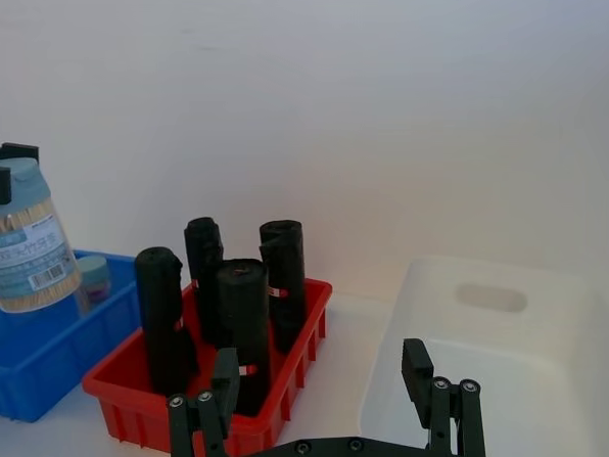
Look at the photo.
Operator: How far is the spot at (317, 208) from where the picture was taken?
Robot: 58.4cm.
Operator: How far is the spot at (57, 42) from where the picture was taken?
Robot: 62.3cm.
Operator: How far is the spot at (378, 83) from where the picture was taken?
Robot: 49.6cm.
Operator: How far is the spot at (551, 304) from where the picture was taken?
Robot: 43.5cm.
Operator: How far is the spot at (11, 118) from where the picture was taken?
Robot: 70.5cm.
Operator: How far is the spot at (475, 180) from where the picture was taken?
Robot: 49.9cm.
